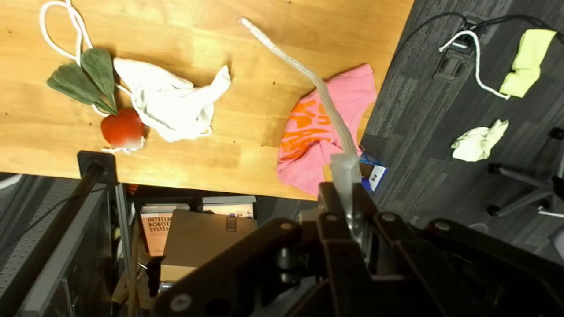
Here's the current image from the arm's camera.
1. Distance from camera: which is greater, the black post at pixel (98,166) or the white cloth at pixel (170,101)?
the black post
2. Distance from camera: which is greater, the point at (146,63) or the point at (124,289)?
the point at (124,289)
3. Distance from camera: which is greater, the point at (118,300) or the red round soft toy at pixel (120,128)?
the point at (118,300)
